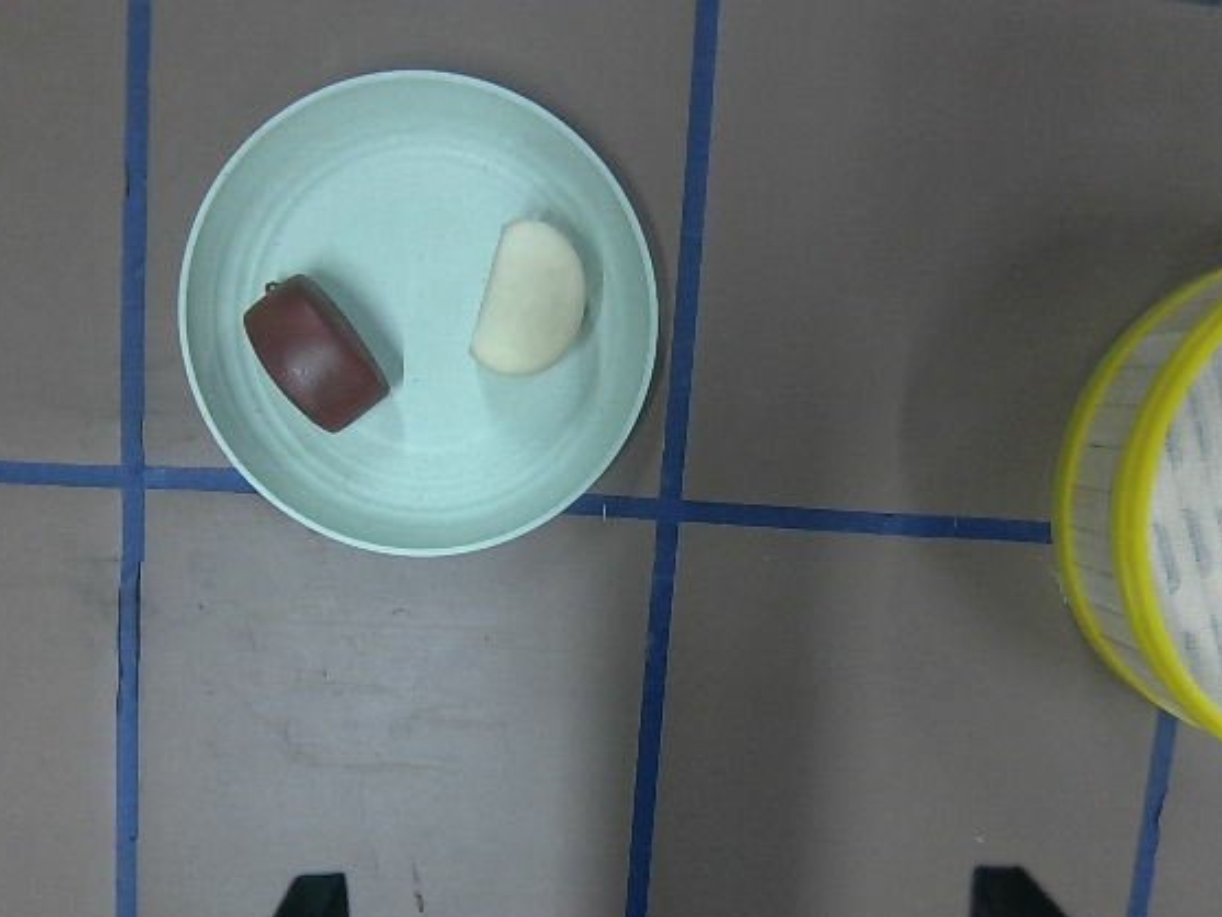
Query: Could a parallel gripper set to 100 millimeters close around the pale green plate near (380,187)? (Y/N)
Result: N
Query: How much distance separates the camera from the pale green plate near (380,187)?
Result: approx. 44.1 centimeters
